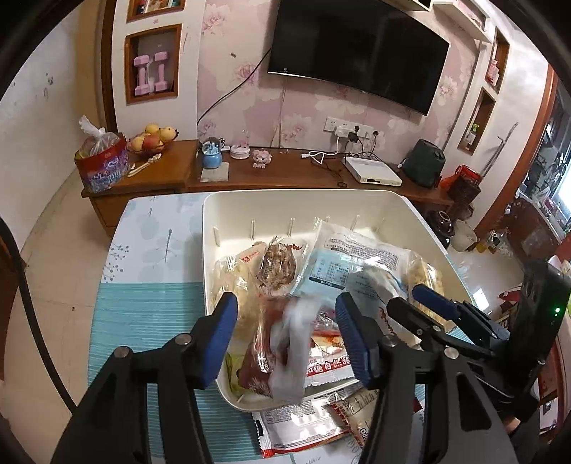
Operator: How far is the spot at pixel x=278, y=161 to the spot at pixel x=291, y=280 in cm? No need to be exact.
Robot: Going straight from the spot at pixel x=278, y=161 to the spot at pixel x=291, y=280 covers 99 cm.
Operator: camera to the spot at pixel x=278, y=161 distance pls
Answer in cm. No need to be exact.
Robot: From where the picture was taken, the spot at pixel x=278, y=161 is about 115 cm away.
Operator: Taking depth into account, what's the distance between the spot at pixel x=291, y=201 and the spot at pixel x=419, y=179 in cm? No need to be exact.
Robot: The actual distance between the spot at pixel x=291, y=201 and the spot at pixel x=419, y=179 is close to 143 cm.
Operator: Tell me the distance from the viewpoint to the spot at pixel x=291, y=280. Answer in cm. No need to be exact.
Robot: In this image, the depth of the spot at pixel x=291, y=280 is roughly 27 cm.
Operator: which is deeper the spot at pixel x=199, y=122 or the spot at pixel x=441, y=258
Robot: Comparing how far the spot at pixel x=199, y=122 and the spot at pixel x=441, y=258 are from the camera, the farther is the spot at pixel x=199, y=122.
